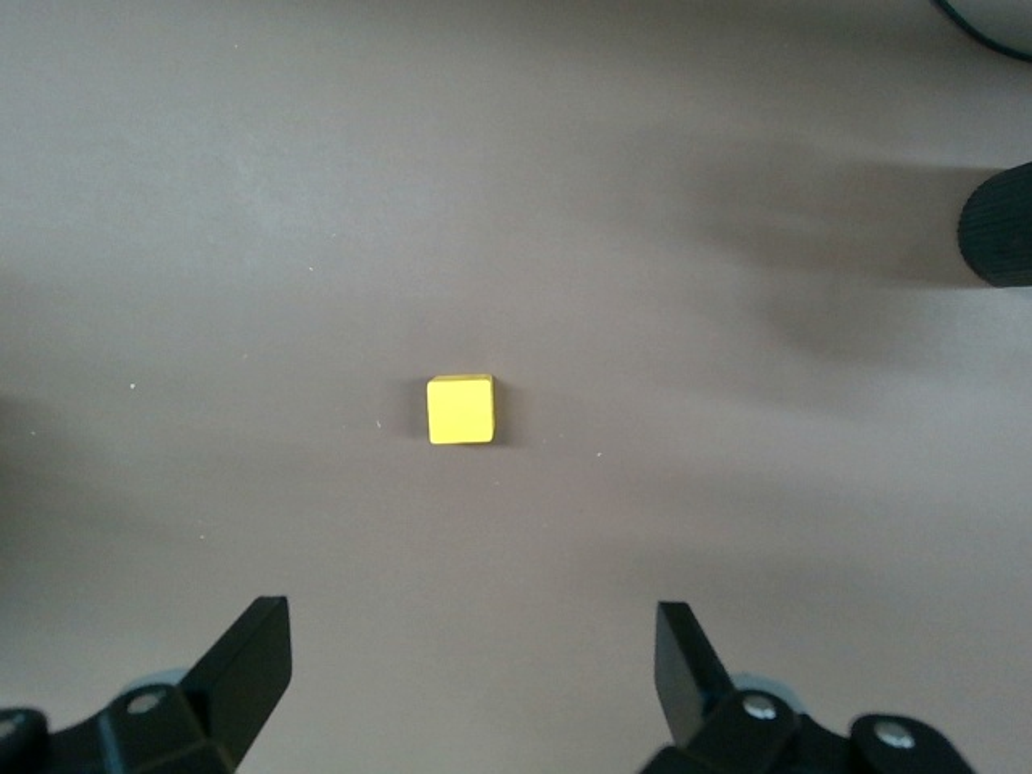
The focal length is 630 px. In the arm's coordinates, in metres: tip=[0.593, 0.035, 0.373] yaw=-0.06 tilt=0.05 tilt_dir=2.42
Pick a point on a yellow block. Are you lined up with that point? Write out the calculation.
Yellow block: at (460, 402)
Spot straight below the gripper: (519, 420)
Offset right in the image ≈ -0.044 m
Offset up in the image ≈ 0.022 m
Image right, in the arm's axes = (cos(yaw), sin(yaw)) = (cos(-0.06), sin(-0.06)) = (0.998, -0.060)
Image up, in the arm's axes = (-sin(yaw), cos(yaw)) = (0.060, 0.998)
Move = offset right × image right + offset up × image up = -0.044 × (0.998, -0.060) + 0.022 × (0.060, 0.998) = (-0.043, 0.025) m
New position = tip + move = (0.593, 0.035) + (-0.043, 0.025) = (0.550, 0.060) m
Distance to move = √((-0.043)² + 0.025²) = 0.050 m
Lined up (within 0.02 m)? 0.050 ≥ 0.02, so no
